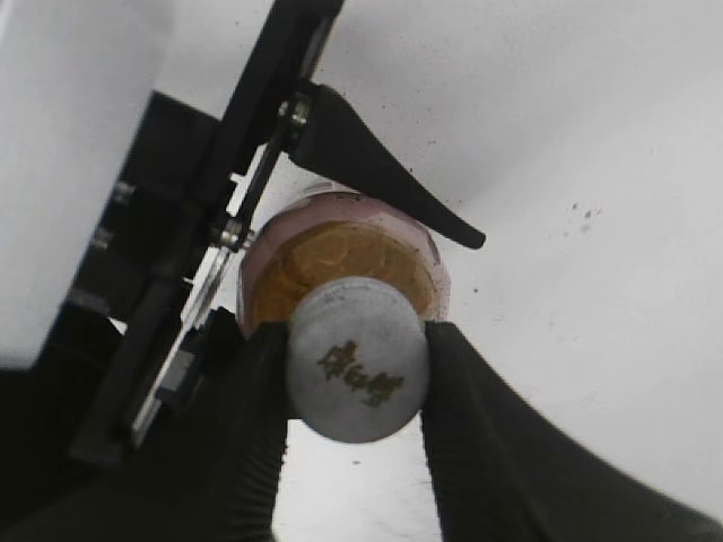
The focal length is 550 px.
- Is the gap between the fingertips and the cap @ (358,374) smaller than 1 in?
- Yes
